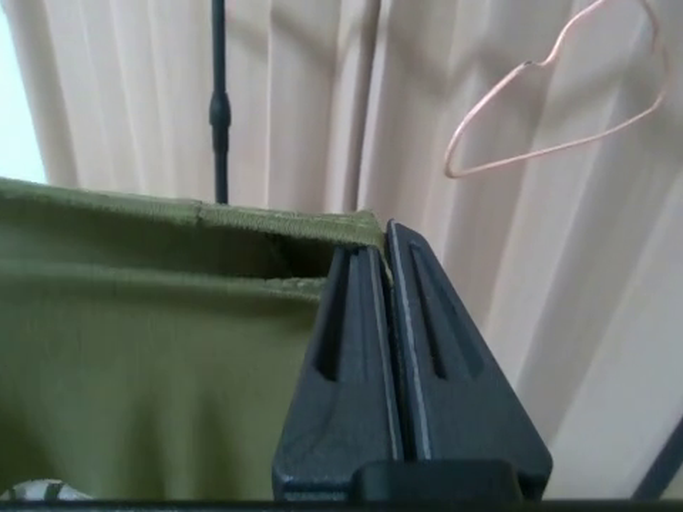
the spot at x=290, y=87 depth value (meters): 0.91
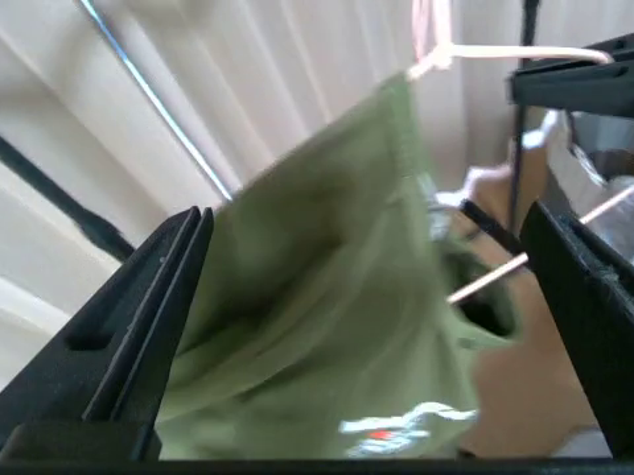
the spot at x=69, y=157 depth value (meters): 0.73
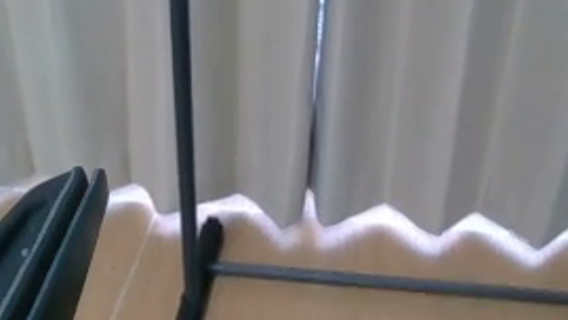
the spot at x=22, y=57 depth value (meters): 1.18
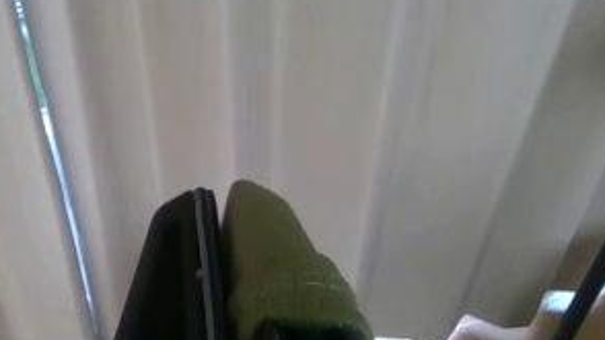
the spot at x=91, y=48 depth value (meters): 0.67
